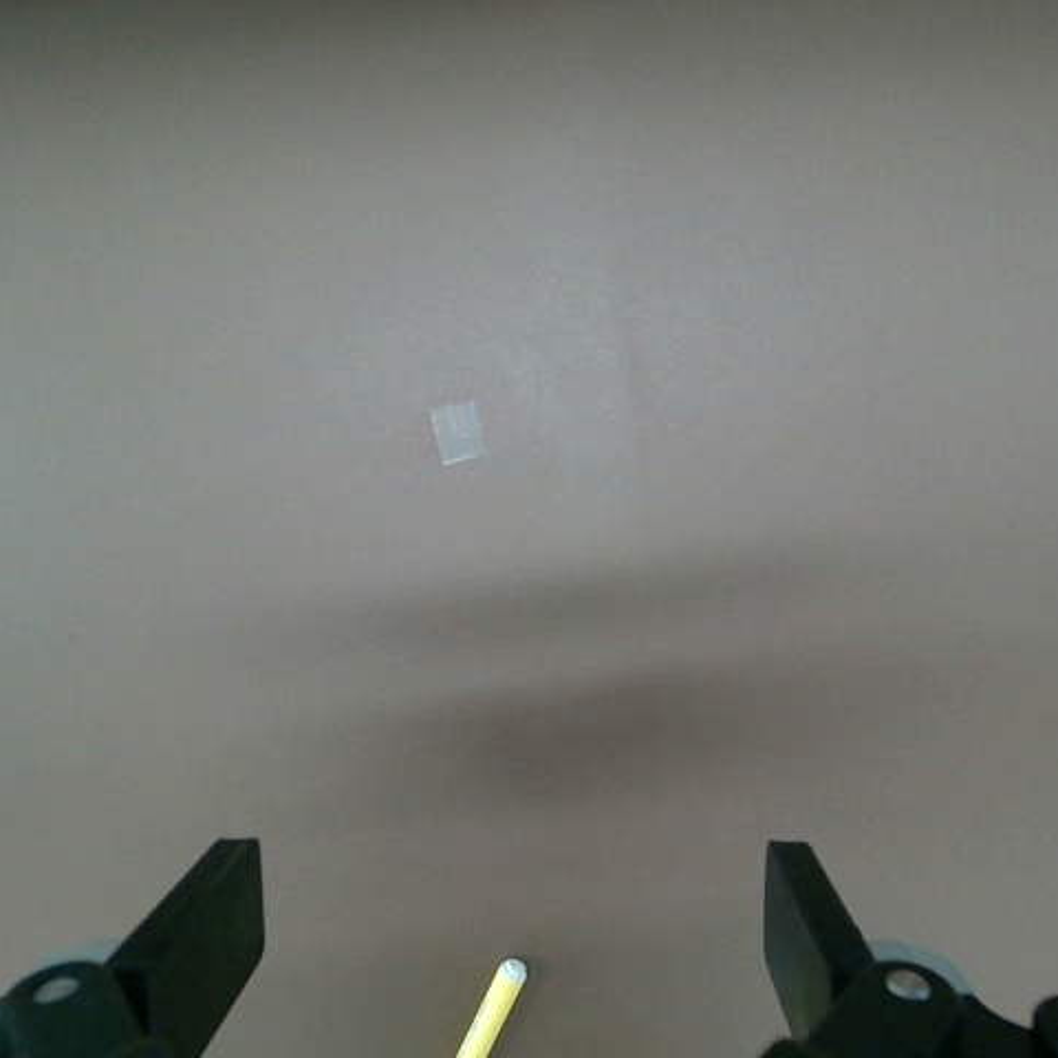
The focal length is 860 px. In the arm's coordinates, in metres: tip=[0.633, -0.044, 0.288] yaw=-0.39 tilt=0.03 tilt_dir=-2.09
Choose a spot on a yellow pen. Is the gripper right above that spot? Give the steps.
Yellow pen: at (510, 975)
Spot straight below the gripper: (552, 589)
Offset right in the picture ~ -0.029 m
Offset up in the picture ~ -0.215 m
Picture right, in the arm's axes = (cos(yaw), sin(yaw)) = (cos(-0.39), sin(-0.39)) = (0.925, -0.380)
Picture up, in the arm's axes = (-sin(yaw), cos(yaw)) = (0.380, 0.925)
Move = offset right * picture right + offset up * picture up = -0.029 * (0.925, -0.380) + (-0.215) * (0.380, 0.925) = (-0.109, -0.188) m
New position = tip + move = (0.633, -0.044) + (-0.109, -0.188) = (0.524, -0.232) m
Length of the move = sqrt((-0.109)**2 + (-0.188)**2) = 0.217 m
Lined up (within 0.02 m)? 0.217 >= 0.02, so no
